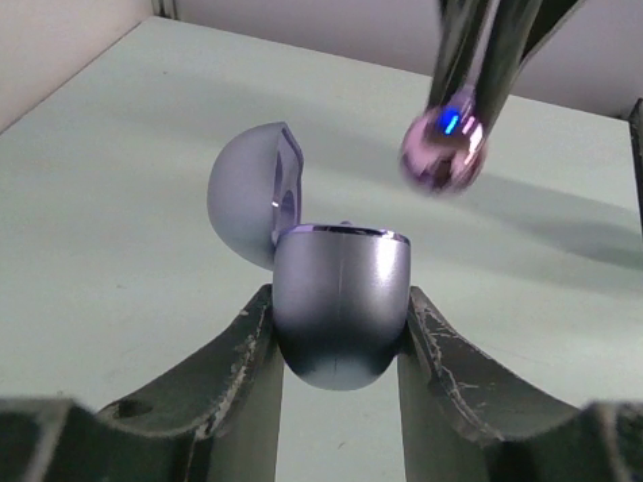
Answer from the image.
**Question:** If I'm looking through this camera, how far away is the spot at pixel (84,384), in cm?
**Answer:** 45.2 cm

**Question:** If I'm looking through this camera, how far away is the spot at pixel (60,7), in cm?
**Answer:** 70.1 cm

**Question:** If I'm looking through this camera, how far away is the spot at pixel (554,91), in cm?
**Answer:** 82.2 cm

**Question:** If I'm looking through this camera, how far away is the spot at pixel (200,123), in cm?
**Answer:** 69.2 cm

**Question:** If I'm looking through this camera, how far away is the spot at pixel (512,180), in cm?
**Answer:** 65.6 cm

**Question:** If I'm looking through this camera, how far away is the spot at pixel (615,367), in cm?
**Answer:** 48.6 cm

